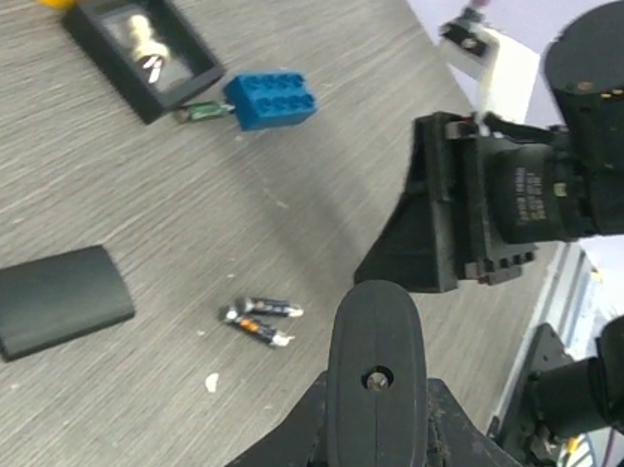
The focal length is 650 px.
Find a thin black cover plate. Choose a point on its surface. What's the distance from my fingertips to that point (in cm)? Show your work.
Where the fingertips would meet: at (375, 387), depth ≈ 14.9 cm
Thin black cover plate: at (51, 298), depth ≈ 28.5 cm
Ahead = object depth − fingertip depth = 28.5 − 14.9 = 13.6 cm
Right of the fingertips ≈ -14.6 cm
Down from the fingertips ≈ -2.2 cm
Total distance = √(ahead² + right² + down²) = √(13.6² + (-14.6)² + (-2.2)²) = 20.1 cm
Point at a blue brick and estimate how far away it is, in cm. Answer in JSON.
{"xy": [271, 99], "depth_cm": 43.3}
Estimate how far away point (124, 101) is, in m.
0.364
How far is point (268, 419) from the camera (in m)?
0.362
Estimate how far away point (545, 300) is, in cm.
69.8
